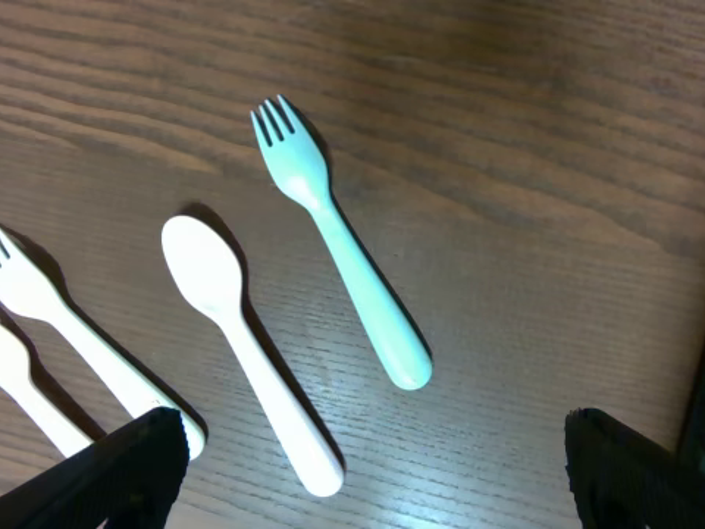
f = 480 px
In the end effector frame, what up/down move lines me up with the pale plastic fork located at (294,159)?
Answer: 0.7 in up
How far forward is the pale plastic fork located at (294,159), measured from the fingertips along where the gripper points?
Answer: 6.1 in
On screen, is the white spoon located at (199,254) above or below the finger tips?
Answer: above
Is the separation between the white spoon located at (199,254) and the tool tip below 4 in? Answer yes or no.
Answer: no
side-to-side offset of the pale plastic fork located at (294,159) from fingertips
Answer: 1.4 in left
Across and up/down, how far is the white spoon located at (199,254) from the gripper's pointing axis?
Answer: 3.3 in left; 1.0 in down
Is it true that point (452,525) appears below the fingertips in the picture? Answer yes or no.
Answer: yes
